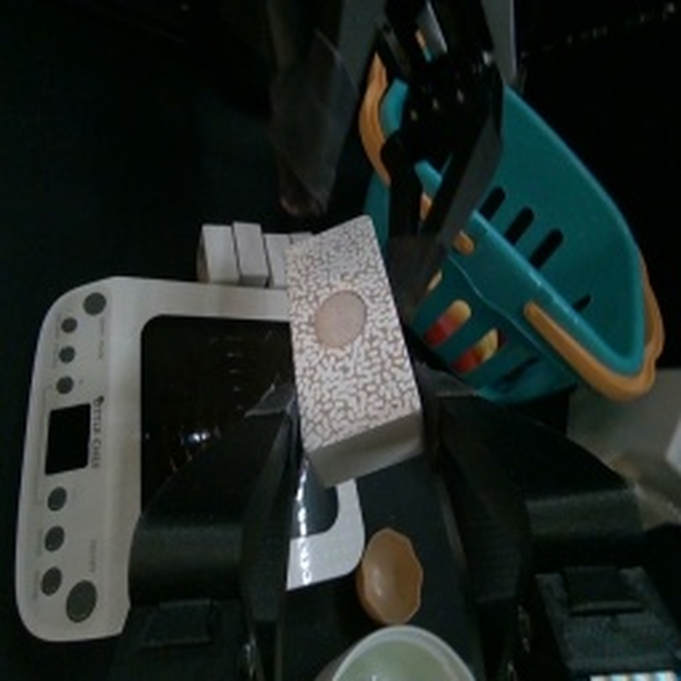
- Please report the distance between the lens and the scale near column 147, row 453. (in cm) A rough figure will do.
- around 21 cm
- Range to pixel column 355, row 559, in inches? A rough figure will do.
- around 10 in
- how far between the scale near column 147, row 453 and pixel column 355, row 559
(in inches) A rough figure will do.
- around 5 in
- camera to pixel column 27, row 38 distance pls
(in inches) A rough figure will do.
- around 13 in
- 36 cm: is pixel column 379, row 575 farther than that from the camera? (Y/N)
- N
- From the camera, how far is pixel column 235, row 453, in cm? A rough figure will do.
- around 9 cm
